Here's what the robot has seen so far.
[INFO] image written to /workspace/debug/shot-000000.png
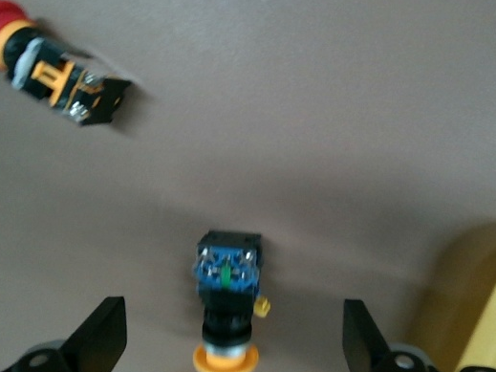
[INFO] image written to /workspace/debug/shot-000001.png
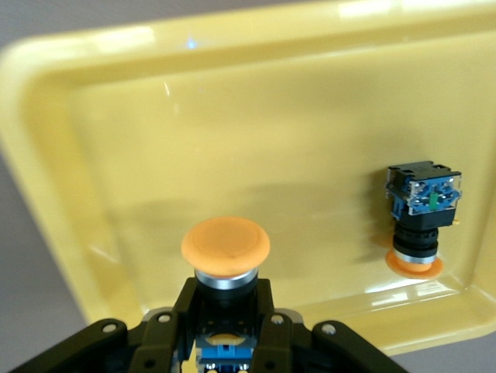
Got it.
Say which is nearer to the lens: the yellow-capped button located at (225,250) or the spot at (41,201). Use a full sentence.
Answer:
In the comparison between the yellow-capped button located at (225,250) and the spot at (41,201), the closer to the camera is the yellow-capped button located at (225,250).
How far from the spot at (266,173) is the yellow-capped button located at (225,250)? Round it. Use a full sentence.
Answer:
Measured in 3D, the distance from the yellow-capped button located at (225,250) to the spot at (266,173) is 0.08 m.
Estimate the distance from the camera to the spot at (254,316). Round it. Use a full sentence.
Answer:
The range from the camera to the spot at (254,316) is 0.14 m.
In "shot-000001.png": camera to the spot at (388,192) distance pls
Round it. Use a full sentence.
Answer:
In camera coordinates, the spot at (388,192) has a depth of 0.21 m.
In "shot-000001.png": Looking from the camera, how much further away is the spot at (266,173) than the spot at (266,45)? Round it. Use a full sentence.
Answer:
Behind the spot at (266,45), at a greater camera distance, sits the spot at (266,173), by 0.05 m.
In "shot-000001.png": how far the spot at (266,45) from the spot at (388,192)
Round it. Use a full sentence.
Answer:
distance from the spot at (266,45) to the spot at (388,192) is roughly 0.13 m
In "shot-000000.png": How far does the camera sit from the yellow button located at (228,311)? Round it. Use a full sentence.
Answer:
The yellow button located at (228,311) lies at roughly 0.20 m from the camera.
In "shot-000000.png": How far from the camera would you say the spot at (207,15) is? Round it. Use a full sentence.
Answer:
From the lens, the spot at (207,15) is about 0.20 m away.
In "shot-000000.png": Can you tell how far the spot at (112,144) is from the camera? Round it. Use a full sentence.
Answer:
The camera is separated from the spot at (112,144) by 0.22 m.
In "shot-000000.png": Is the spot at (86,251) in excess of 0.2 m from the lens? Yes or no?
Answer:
Yes.
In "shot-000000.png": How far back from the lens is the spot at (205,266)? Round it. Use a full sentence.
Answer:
Along the camera's viewing axis, the spot at (205,266) is 0.20 m out.
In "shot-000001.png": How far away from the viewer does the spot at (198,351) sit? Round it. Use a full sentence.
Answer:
The spot at (198,351) sits 0.14 m from the camera.
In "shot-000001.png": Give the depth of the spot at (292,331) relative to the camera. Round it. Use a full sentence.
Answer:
In camera coordinates, the spot at (292,331) has a depth of 0.11 m.
